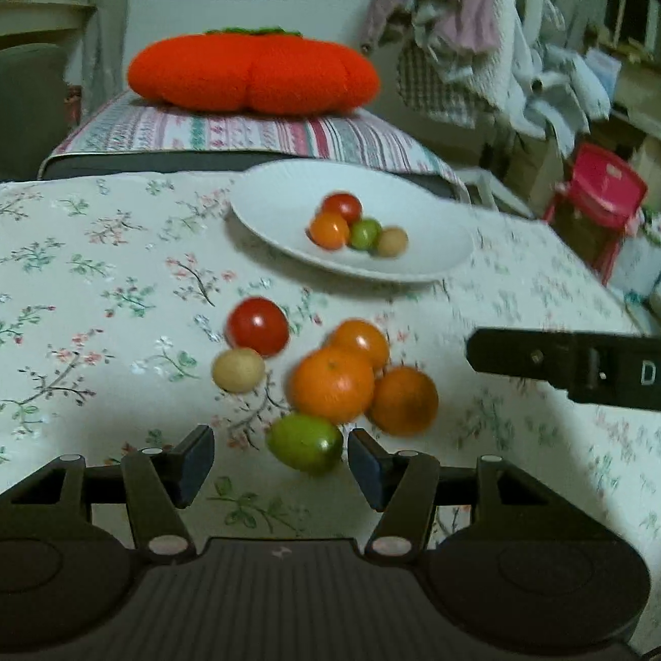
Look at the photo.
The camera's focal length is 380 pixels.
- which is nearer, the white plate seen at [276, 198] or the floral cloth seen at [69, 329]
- The floral cloth.
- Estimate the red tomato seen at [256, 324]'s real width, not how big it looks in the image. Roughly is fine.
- ~34 millimeters.
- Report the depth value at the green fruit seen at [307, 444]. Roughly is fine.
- ~166 millimeters.
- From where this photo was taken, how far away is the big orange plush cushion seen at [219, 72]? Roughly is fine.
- ~346 millimeters.
